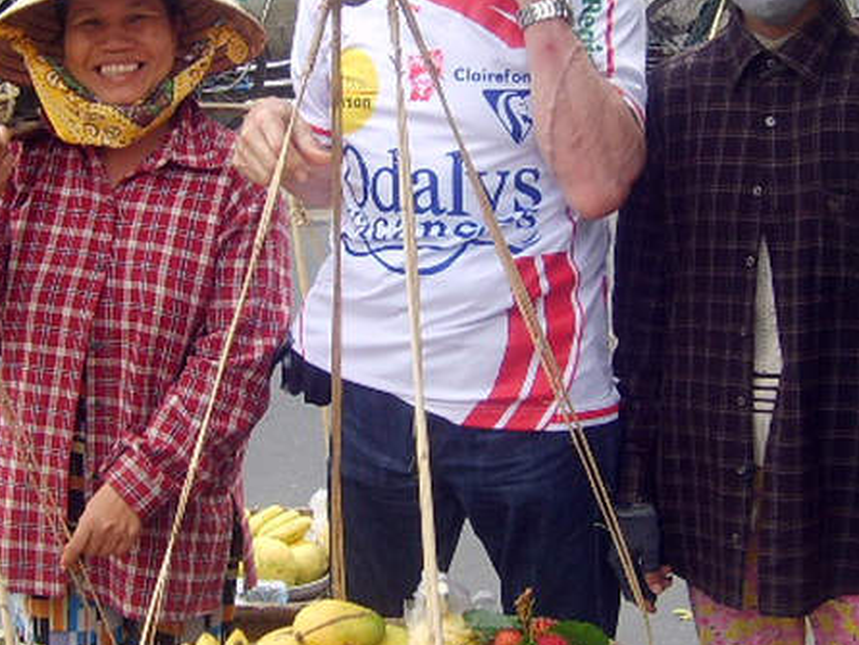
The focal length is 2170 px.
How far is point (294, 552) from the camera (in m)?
4.21
